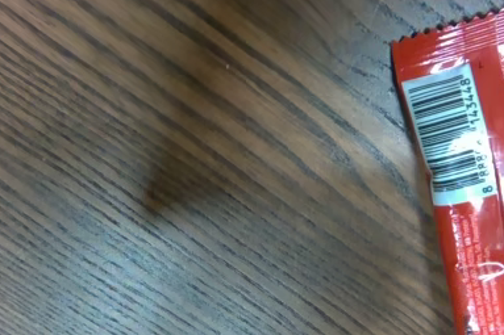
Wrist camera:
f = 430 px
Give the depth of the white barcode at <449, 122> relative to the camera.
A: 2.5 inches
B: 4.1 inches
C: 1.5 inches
B: 4.1 inches
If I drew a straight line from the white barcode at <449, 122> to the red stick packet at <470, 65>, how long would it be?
0.5 inches
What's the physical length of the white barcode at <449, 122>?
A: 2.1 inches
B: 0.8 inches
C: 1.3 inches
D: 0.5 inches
C: 1.3 inches
